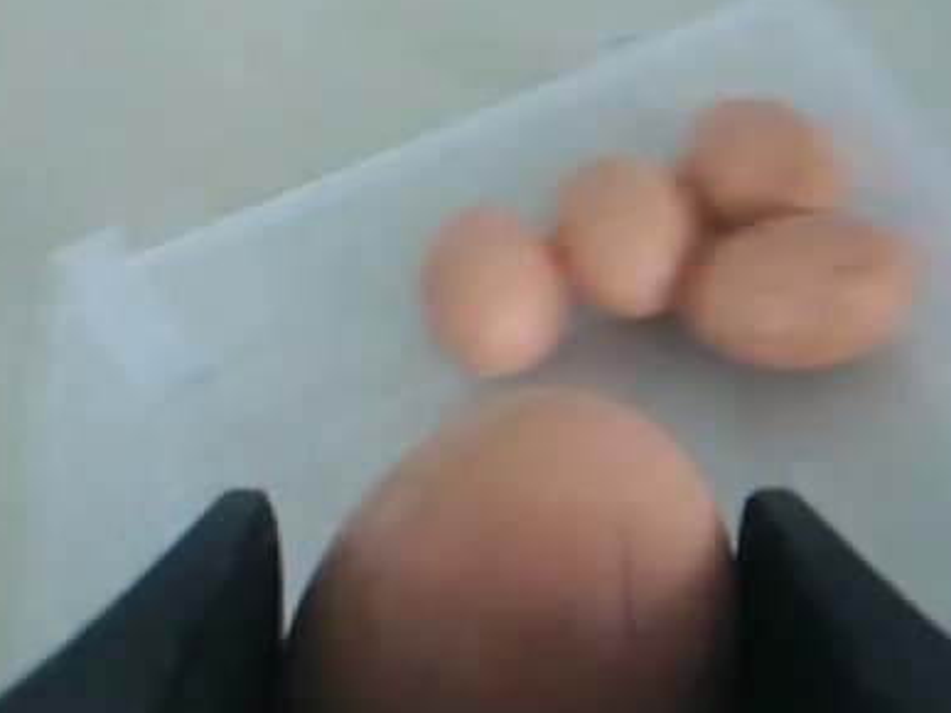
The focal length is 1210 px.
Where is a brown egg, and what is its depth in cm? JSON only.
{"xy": [504, 704], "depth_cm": 9.4}
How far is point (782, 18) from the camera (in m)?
0.46
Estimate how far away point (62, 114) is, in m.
0.59
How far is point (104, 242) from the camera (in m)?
0.51
